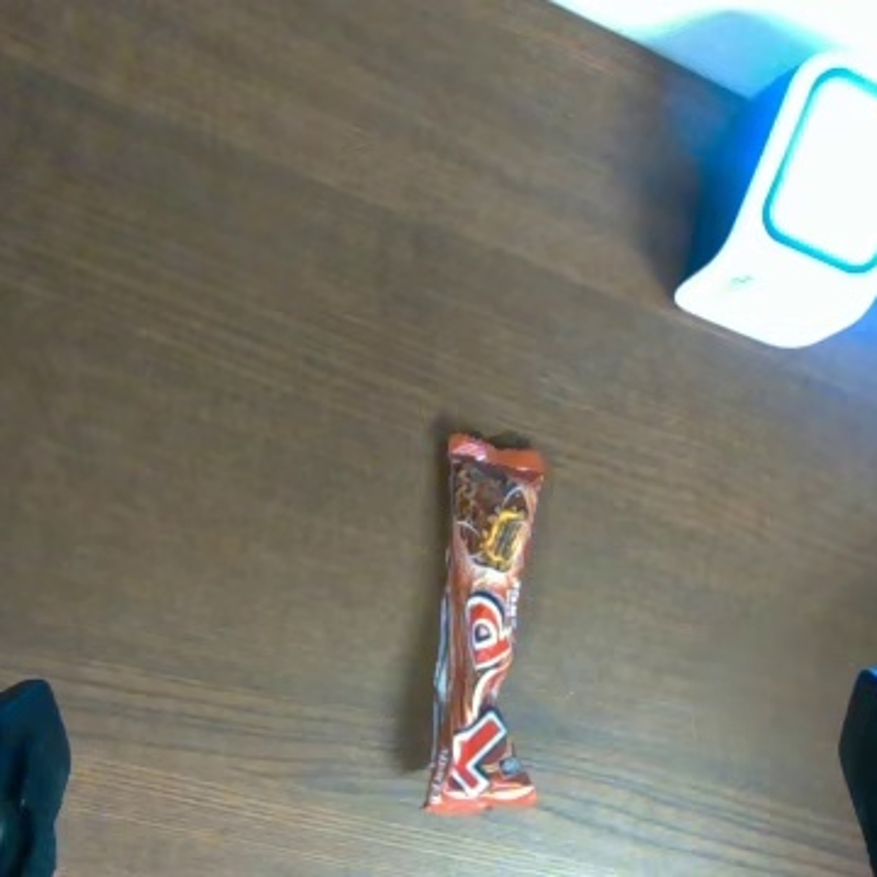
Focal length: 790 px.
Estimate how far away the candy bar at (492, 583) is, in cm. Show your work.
Actual span ~ 17.5 cm
Edge pixels: (479, 808), (502, 436)
Span in pixels = sqrt((502 - 479)**2 + (808 - 436)**2) = 373 px
Depth = focal length * actual span / span in pixels = 790 * 17.5 / 373 = 37.1 cm
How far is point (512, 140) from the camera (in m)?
0.42
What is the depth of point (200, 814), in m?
0.35
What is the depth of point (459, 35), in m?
0.42
